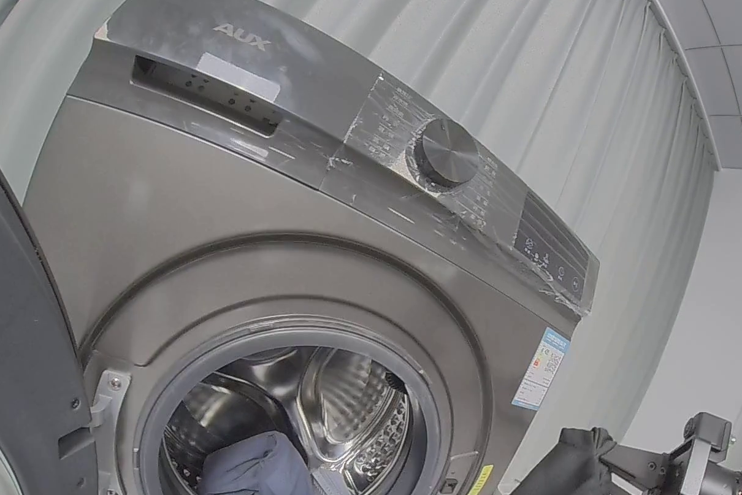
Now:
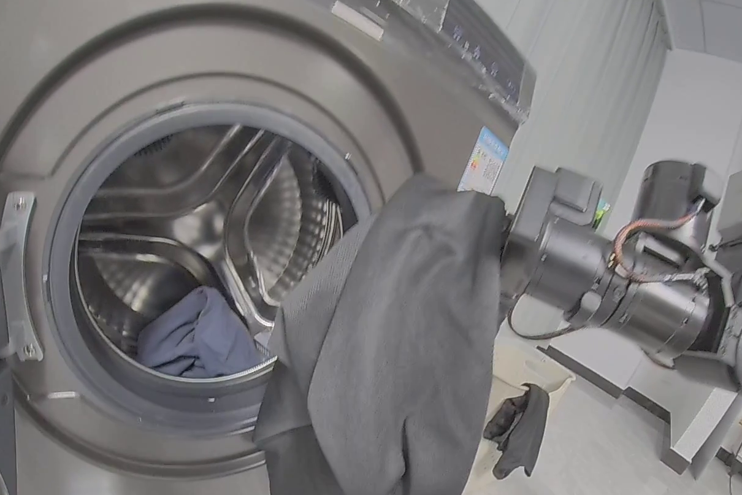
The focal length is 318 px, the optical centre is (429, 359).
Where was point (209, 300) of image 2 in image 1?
[277, 444]
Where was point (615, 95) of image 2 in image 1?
[669, 224]
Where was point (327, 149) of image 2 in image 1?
[403, 366]
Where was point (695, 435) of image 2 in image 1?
out of view
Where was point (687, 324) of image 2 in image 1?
moved
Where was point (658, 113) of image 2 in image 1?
[710, 235]
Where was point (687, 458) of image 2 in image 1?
out of view
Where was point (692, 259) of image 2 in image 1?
moved
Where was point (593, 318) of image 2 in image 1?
moved
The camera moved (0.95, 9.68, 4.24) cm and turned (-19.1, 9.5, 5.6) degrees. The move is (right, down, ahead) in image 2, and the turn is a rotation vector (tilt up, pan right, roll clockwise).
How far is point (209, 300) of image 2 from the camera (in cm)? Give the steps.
Same point in image 1: (277, 444)
Lens distortion: too large to triangulate
Depth ≈ 40.8 cm
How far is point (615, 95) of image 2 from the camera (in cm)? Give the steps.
Same point in image 1: (669, 224)
Lens distortion: too large to triangulate
Depth ≈ 136.4 cm
